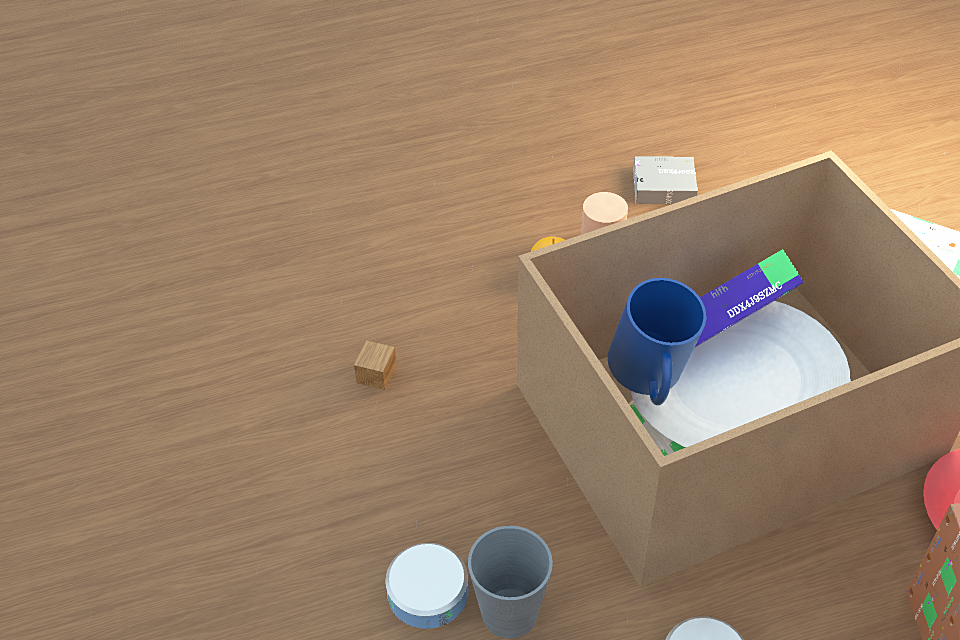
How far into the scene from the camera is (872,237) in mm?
1355

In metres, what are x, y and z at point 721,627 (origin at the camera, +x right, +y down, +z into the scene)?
(0.239, 0.305, 1.196)

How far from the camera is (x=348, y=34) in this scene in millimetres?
1931

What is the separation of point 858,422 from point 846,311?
0.895ft

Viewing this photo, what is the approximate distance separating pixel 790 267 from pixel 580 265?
0.785ft

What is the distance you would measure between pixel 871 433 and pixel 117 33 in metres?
1.342

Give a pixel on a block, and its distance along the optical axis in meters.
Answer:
[375,365], 1.428 meters

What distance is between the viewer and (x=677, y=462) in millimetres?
1109

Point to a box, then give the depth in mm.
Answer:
[664, 179], 1651 mm

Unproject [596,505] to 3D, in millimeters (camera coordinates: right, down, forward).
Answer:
(127, 202, 1314)

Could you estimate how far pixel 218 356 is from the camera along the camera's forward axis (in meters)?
1.486

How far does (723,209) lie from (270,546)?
62.7cm

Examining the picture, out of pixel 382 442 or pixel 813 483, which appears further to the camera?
pixel 382 442

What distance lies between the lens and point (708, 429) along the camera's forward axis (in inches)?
51.06

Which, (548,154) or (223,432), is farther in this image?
(548,154)

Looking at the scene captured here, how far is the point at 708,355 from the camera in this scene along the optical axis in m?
1.377

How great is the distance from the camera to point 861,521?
1.315m

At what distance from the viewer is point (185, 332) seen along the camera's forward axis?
1.513 meters

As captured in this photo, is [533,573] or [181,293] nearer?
[533,573]
